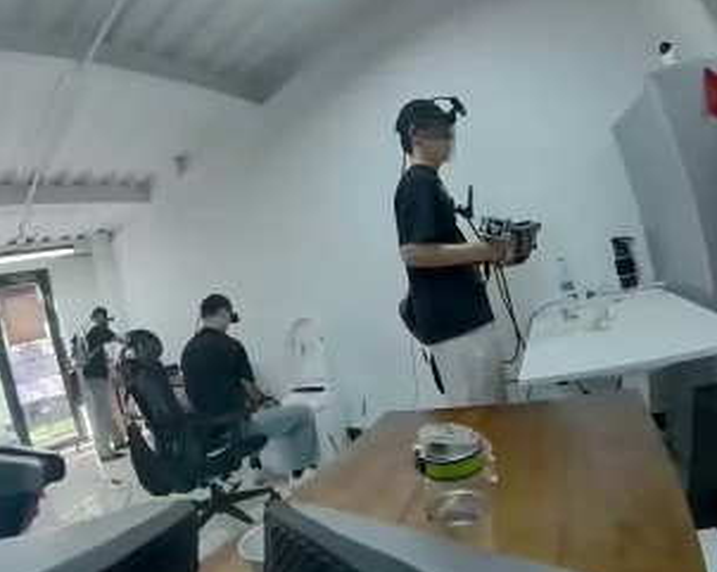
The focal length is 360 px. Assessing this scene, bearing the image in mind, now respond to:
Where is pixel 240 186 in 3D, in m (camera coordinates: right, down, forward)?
(-0.940, -0.858, 2.873)

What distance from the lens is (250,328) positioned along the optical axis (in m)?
2.91

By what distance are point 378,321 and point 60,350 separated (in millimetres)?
4251

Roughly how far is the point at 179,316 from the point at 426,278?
115.89 inches

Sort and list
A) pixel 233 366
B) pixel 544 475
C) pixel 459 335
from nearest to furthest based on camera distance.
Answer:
pixel 544 475 → pixel 459 335 → pixel 233 366

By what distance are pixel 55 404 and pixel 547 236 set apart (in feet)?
17.73

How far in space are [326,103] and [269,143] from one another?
0.56m

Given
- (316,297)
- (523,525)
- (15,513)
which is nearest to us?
(15,513)

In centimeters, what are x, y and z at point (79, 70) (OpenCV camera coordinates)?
(-141.5, -128.0, 144.6)

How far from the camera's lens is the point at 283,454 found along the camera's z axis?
192.7cm

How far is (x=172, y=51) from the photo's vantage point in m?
1.95

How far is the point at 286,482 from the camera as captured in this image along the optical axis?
1.98 metres

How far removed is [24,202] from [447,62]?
11.634ft

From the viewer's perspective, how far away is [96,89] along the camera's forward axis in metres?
1.87

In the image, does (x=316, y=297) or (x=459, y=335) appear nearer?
(x=459, y=335)

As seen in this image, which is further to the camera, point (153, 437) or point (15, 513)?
point (153, 437)

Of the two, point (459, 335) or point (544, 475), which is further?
point (459, 335)

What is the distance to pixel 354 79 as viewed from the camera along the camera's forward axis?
231.6cm

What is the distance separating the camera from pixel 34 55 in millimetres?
1201

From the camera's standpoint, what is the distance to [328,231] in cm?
251.2

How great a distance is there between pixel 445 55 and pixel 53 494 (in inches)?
179.47

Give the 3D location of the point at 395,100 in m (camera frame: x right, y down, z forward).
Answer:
(0.272, -1.135, 2.216)

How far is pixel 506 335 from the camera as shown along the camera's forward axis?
80.45 inches
